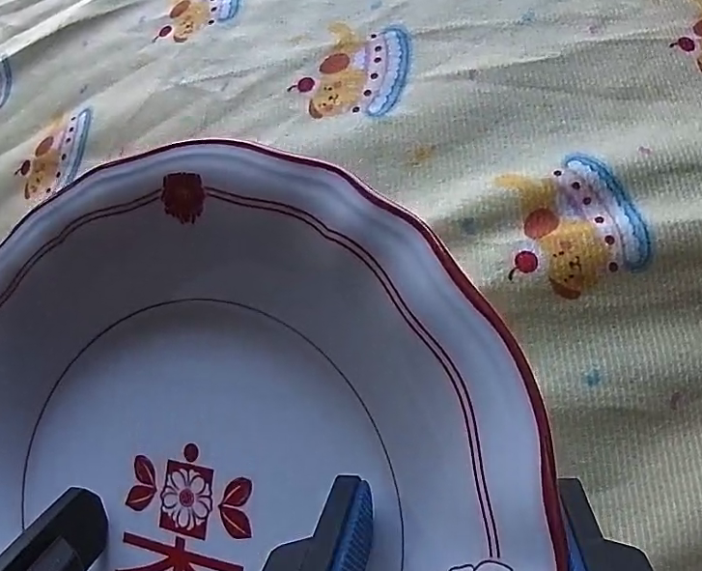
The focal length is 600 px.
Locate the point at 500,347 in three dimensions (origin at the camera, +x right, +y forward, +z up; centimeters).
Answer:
(2.6, 10.2, -1.1)

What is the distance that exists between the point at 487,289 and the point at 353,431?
4.6cm

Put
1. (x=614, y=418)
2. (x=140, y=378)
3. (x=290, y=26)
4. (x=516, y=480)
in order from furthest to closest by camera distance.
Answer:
1. (x=290, y=26)
2. (x=140, y=378)
3. (x=614, y=418)
4. (x=516, y=480)

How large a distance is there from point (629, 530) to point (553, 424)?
3.0cm

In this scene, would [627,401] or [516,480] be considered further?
[627,401]

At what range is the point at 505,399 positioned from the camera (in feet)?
0.326

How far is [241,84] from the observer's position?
18.5cm

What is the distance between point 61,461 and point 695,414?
0.547ft

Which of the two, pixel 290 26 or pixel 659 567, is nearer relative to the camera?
pixel 659 567

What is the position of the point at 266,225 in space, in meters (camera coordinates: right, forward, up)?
(-0.019, 0.133, 0.013)

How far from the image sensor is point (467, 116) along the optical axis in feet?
0.519

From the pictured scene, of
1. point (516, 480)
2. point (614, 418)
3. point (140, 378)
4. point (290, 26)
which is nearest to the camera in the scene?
point (516, 480)

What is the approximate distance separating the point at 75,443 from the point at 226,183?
0.275 ft

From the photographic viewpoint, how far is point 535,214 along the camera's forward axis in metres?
0.142

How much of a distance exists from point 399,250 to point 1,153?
193 millimetres

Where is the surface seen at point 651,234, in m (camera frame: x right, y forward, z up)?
(0.073, 0.132, 0.014)

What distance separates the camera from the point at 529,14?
0.166m

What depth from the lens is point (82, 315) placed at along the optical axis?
0.153 metres

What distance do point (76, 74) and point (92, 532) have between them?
174mm

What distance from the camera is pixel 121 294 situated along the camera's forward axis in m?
0.151

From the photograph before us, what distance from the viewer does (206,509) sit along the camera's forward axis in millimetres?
136

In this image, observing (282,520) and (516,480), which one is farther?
(282,520)

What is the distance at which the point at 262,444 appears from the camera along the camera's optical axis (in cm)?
13.6
